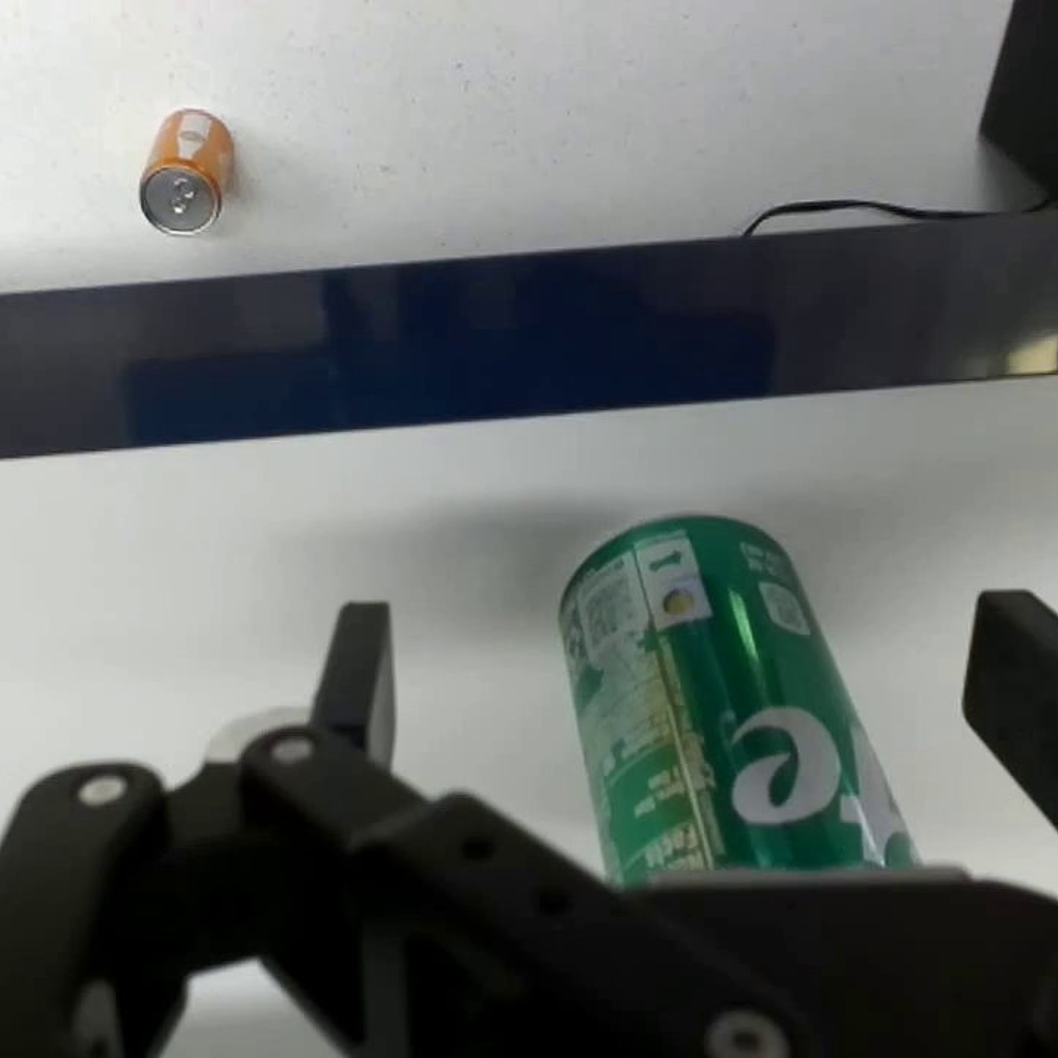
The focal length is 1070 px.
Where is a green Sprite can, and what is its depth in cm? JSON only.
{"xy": [733, 769], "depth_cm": 19.3}
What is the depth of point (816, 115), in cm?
85.8
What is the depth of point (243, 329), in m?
0.260
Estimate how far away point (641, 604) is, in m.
0.230
